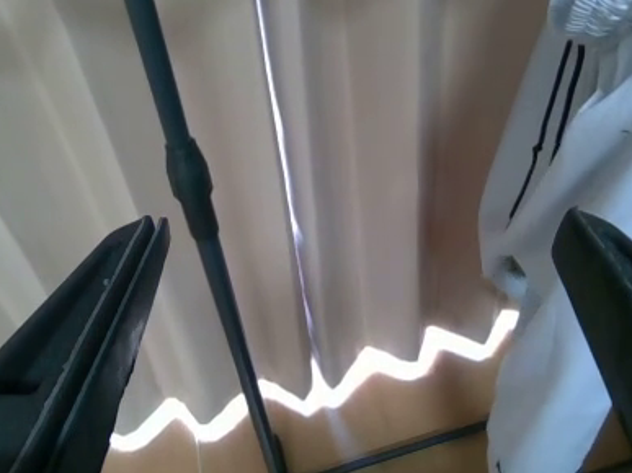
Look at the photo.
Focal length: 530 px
Can you tell if the spot at 314,457 is closer to the camera than the spot at 417,72? Answer: no
Looking at this photo, what's the depth of the spot at 400,180? Answer: 86.3 centimeters
between the spot at 208,100 and the spot at 213,424 which is further from camera Answer: the spot at 213,424
The spot at 386,323 vs the spot at 485,35: is the first one nearer the camera? Answer: no
